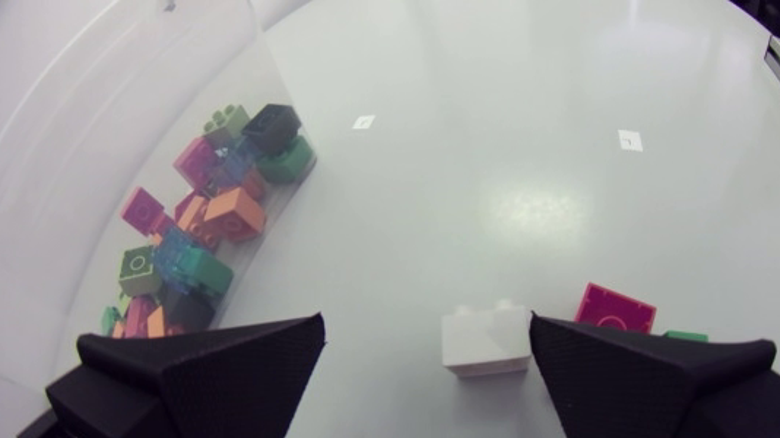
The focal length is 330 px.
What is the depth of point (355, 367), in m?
0.15
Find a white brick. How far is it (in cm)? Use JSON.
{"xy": [487, 340], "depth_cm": 11.1}
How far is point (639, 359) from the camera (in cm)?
5.1
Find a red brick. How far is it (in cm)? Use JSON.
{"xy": [614, 308], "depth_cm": 11.3}
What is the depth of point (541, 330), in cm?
9.9
